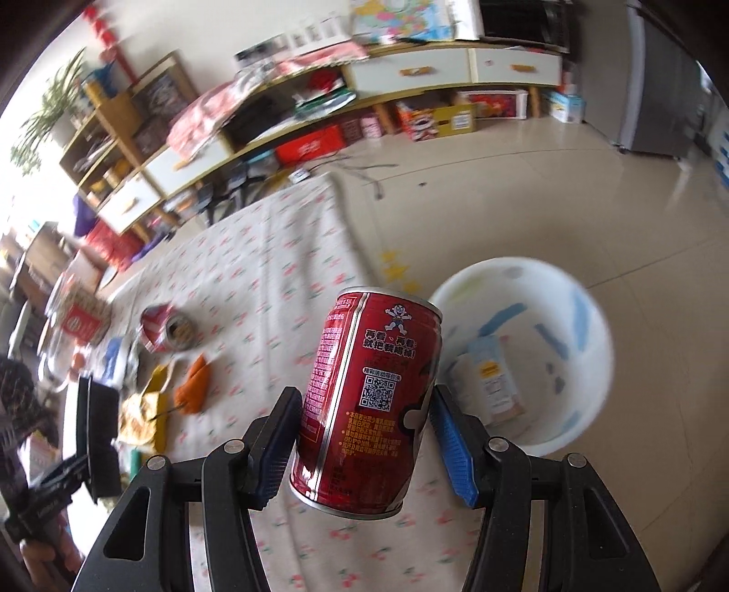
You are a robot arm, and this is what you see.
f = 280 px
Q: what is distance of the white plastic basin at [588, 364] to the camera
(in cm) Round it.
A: Around 21 cm.
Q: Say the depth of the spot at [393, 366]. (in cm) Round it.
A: 9 cm.
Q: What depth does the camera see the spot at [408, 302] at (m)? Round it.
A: I'd say 0.10 m.
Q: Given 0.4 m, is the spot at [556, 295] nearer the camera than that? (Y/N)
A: Y
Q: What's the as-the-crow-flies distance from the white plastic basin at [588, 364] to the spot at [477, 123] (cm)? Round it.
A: About 119 cm.
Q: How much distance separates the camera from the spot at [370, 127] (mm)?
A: 990 mm, roughly.
